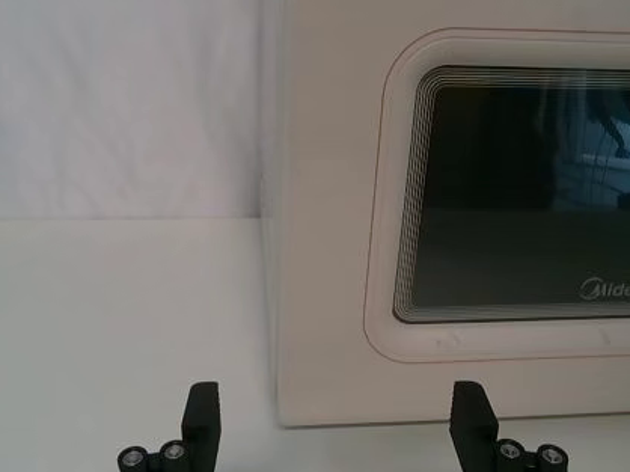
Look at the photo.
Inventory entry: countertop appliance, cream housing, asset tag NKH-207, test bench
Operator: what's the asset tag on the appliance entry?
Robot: NKH-207
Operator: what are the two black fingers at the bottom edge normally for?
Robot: gripping and picking up objects
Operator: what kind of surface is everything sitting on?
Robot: It's a plain white surface with a pale, slightly wrinkled backdrop behind it.
Operator: distance from camera to the point at (565,33)? Tell me briefly.
Robot: 23.3 centimeters.
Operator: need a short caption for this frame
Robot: A robot gripper's two black fingers in front of a cream Midea appliance with a dark glass window.
Operator: I need to know: is the door seen at (335,376) over 22 centimeters from the camera? Answer yes or no.
Robot: yes
Operator: Does the camera see the point at (175,11) at a greater distance than the point at (469,148)? Answer yes or no.
Robot: yes
